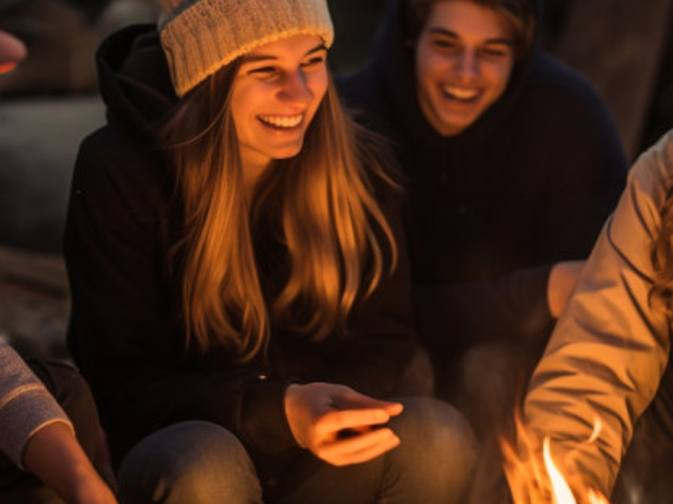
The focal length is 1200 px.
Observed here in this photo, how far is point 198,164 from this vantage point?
8.90 ft

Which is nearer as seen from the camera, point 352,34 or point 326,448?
point 326,448

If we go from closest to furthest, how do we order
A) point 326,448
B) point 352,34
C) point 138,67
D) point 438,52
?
point 326,448
point 138,67
point 438,52
point 352,34

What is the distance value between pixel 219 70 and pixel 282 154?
0.79ft

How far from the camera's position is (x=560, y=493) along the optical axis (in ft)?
7.65

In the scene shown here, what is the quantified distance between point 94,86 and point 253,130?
4.43 metres

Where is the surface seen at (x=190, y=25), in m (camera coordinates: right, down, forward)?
(-0.33, -0.51, 2.72)

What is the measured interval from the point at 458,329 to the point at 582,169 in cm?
62

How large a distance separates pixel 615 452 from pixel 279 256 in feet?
2.97

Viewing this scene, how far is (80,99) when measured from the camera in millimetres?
6897

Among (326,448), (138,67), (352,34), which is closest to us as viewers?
(326,448)

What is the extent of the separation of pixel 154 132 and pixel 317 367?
2.27ft

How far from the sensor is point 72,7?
7425 mm

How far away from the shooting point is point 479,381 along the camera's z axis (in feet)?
10.5

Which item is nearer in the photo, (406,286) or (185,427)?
(185,427)

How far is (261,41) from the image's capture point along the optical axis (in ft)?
8.82

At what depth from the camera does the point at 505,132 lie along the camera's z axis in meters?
3.68

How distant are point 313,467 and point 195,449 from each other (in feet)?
1.24

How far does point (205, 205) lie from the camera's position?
8.90 ft

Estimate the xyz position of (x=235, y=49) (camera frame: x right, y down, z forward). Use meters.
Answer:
(-0.22, -0.45, 2.68)

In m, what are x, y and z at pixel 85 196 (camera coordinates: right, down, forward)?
(-0.57, -0.12, 2.70)

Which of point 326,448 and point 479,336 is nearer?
point 326,448

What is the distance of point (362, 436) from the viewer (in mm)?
2407
